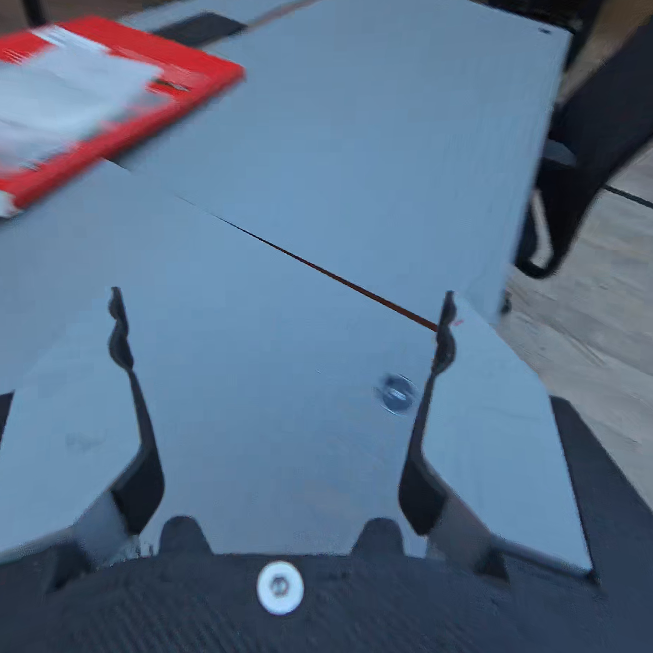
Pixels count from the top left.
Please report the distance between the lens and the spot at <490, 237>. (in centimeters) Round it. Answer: 46 centimeters
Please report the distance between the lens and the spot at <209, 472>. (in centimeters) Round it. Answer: 23 centimeters
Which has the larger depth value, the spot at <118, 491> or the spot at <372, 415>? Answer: The spot at <372, 415>
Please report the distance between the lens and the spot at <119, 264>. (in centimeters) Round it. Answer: 30 centimeters
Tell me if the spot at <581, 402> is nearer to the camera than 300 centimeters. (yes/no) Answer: Yes
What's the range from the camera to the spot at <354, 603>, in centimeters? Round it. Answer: 5 centimeters
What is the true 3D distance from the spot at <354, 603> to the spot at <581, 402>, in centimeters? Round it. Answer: 159 centimeters
